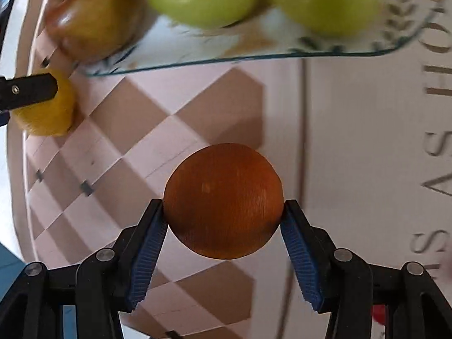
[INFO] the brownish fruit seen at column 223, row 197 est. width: 4.9 centimeters
